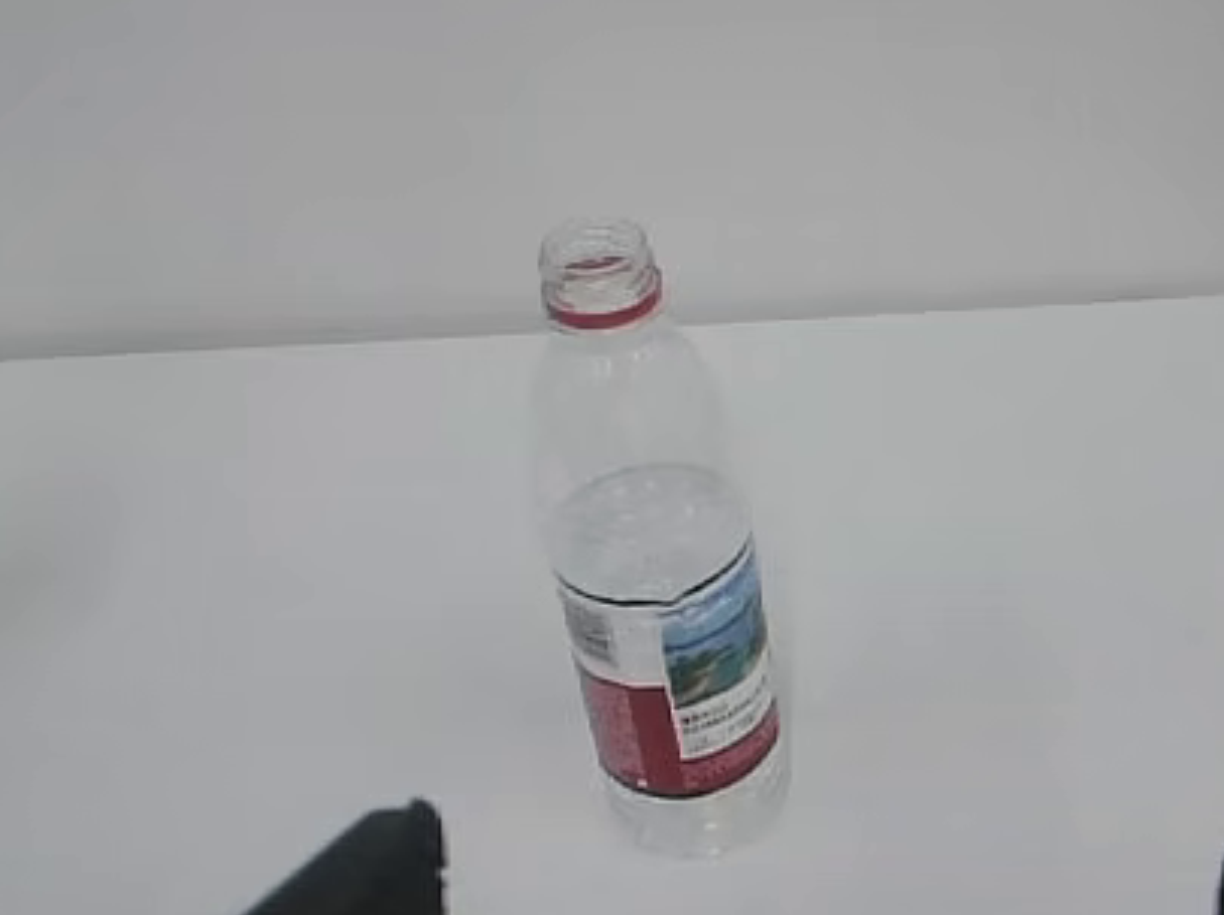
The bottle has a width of 6 centimetres.
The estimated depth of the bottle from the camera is 41 centimetres.
